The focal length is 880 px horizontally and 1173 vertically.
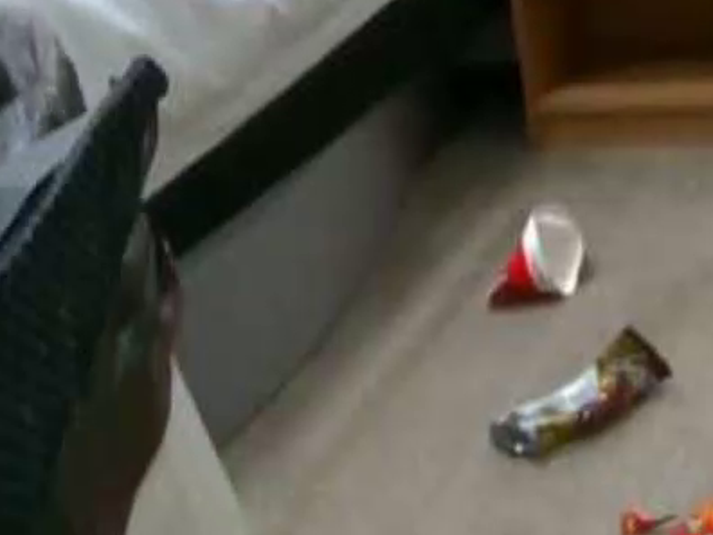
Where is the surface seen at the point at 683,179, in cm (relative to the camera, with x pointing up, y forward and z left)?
(10.1, 132.7, -51.1)

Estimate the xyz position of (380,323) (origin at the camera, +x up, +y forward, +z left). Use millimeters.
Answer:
(-55, 1234, -37)

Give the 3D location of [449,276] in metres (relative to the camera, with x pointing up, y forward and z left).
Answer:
(-0.008, 1.293, -0.138)

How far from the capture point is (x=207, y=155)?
3.505ft

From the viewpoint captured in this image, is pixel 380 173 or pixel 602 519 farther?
pixel 380 173

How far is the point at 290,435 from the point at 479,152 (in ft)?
2.268

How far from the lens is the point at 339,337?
1239mm

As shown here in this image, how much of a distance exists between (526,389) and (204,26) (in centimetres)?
47.6

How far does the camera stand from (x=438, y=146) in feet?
5.580

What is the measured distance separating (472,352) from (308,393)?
8.29 inches

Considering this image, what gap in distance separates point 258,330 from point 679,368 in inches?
20.30

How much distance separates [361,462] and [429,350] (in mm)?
184

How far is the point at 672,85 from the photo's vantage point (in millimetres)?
1461

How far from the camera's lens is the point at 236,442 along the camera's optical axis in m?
1.115

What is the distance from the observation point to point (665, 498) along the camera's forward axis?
0.824m

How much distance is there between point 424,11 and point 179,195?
21.90 inches

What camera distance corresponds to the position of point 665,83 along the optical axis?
146.9 cm

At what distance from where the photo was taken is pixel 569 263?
116.3 cm

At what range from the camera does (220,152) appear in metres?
1.085
